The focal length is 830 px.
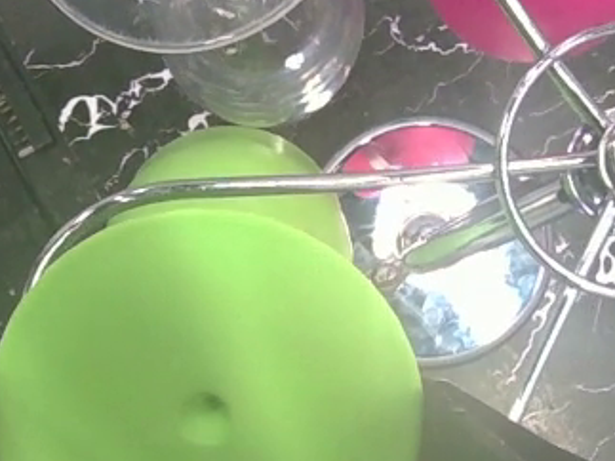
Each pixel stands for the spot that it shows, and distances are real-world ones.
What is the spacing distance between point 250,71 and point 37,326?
0.488 ft

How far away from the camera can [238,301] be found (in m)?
0.13

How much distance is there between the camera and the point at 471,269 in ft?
1.57

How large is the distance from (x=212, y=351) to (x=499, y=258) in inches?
14.53

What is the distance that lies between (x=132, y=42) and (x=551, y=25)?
16.9cm

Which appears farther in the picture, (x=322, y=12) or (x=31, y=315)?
(x=322, y=12)

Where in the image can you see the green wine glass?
(204, 404)

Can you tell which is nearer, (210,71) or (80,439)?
(80,439)

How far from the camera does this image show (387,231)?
1.553ft

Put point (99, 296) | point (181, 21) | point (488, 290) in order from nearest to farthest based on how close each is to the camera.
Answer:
point (99, 296) < point (181, 21) < point (488, 290)

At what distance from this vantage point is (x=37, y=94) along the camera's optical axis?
1.642 feet

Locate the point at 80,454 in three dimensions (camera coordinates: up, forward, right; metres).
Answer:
(-0.038, 0.136, -0.039)

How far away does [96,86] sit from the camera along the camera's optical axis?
500mm

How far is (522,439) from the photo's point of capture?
111 millimetres

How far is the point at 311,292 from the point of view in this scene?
13.1 centimetres

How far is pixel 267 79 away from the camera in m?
0.27

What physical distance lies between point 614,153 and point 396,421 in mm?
69

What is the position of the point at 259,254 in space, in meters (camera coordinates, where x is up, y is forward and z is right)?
(-0.004, 0.129, -0.008)
